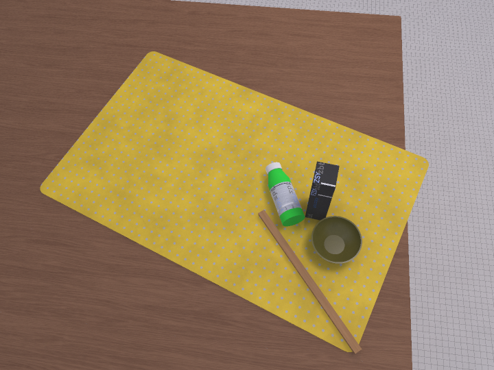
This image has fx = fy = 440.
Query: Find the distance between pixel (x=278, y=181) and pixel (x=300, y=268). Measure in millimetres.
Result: 159 mm
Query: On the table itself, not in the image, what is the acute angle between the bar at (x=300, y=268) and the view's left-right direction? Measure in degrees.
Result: 58°
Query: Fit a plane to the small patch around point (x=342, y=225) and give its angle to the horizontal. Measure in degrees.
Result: 50°
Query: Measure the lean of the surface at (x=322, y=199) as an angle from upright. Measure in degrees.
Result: 0°
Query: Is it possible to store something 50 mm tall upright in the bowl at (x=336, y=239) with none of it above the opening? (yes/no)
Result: No
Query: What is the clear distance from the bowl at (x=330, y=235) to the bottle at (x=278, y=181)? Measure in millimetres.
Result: 25 mm
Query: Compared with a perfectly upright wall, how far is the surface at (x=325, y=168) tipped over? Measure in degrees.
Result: 90°
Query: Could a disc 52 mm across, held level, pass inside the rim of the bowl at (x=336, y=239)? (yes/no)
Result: Yes
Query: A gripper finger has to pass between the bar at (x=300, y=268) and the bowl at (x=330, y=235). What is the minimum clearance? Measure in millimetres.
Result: 33 mm
